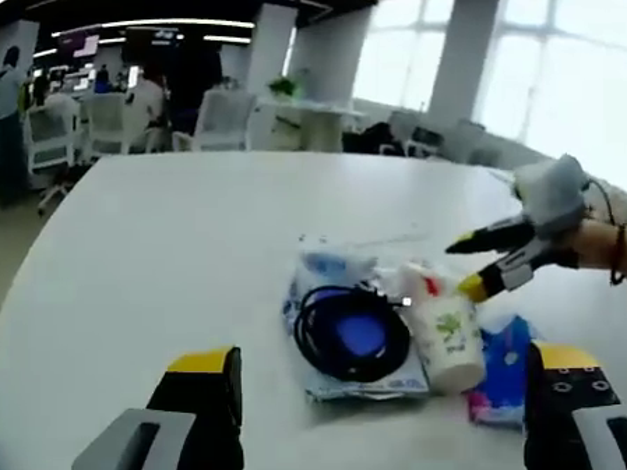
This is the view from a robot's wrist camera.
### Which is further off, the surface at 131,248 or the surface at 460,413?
The surface at 131,248

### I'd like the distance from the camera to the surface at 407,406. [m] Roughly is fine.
0.22 meters

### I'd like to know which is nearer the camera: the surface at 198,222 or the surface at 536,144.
The surface at 198,222

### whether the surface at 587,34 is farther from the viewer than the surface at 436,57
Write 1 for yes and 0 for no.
0

